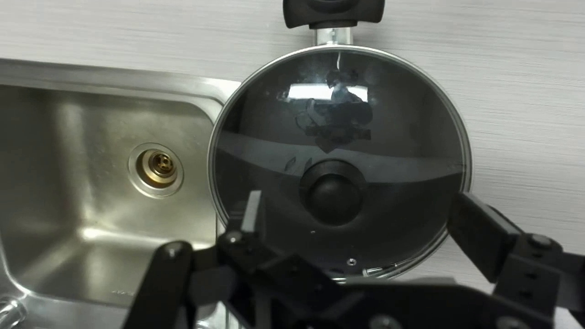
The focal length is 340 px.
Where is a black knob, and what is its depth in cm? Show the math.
Location: (332, 181)
Edges: (300, 185), (363, 198)
Span in pixels = √((363 - 300)² + (198 - 185)²) = 64 px
Physical span ≈ 5.5 cm
Depth = focal length × physical span / span in pixels = 340 × 5.5 / 64 = 29.2 cm
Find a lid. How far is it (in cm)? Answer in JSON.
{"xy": [340, 137], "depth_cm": 29.9}
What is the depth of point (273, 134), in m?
0.309
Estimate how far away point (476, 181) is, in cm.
41.7
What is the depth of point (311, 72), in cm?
28.5
